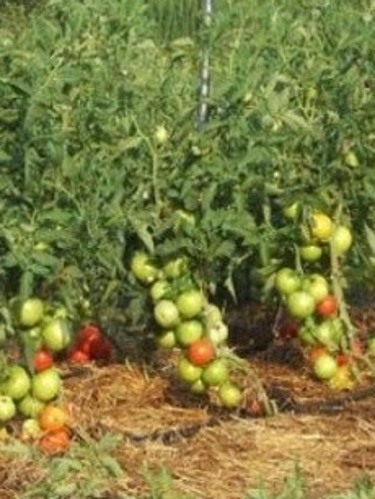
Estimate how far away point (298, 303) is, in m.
7.688
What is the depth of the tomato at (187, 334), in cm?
737.0
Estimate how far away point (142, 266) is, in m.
7.370
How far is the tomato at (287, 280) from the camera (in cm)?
768.8
